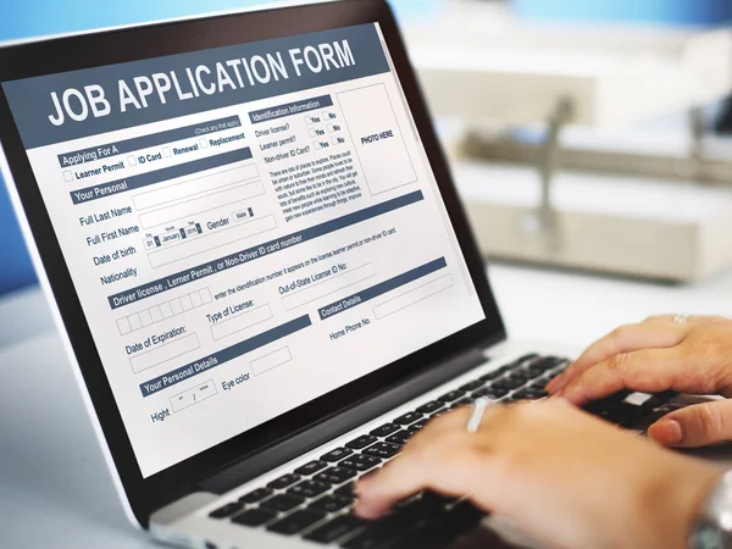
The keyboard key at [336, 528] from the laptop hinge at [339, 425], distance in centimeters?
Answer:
10.7 cm
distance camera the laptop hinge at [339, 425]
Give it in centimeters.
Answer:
75.3 cm
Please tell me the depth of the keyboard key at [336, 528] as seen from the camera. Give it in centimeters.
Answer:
65.2 cm
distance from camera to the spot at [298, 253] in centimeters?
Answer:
76.7 cm
